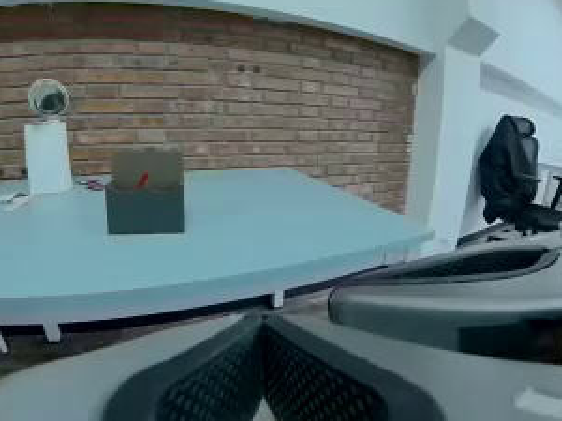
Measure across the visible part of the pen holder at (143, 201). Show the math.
Real size ≈ 15.1 cm
Edge pixels: (105, 191), (182, 191)
Size in the image = 182 − 105 = 77 px
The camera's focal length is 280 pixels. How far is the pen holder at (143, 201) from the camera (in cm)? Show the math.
Distance = focal length × real size / size in the image = 280 × 15.1 / 77 = 54.9 cm
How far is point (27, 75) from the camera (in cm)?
82.1
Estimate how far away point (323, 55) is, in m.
1.22
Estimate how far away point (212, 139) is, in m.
1.13
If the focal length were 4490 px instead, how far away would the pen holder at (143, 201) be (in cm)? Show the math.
Distance = focal length × real size / size in the image = 4490 × 15.1 / 77 = 880.5 cm
